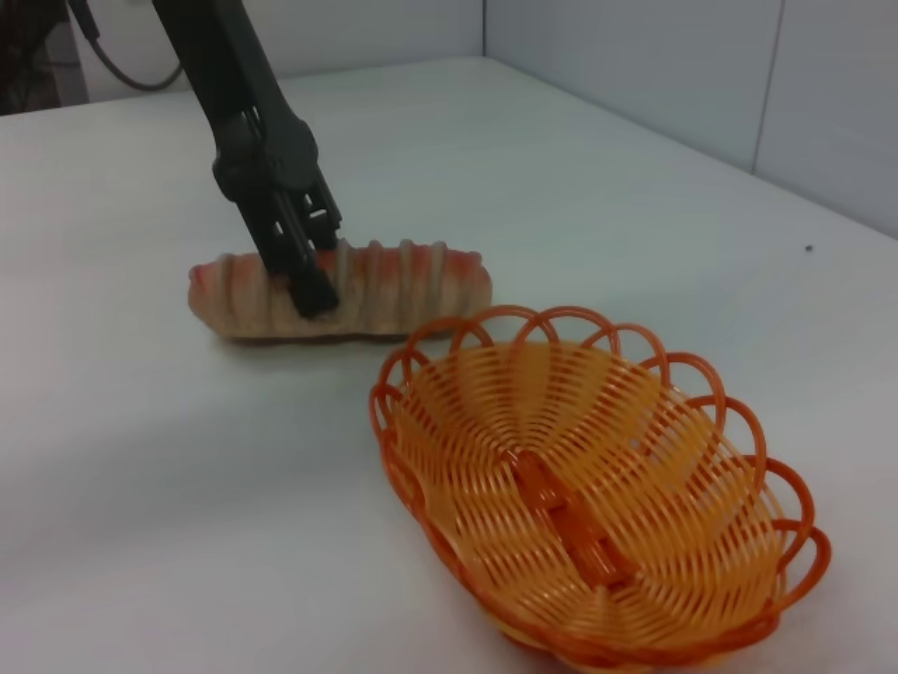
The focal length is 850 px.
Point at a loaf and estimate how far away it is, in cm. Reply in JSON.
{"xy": [409, 281], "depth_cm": 40.2}
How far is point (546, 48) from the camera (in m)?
0.827
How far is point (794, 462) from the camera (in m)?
0.338
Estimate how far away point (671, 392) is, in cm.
32.2
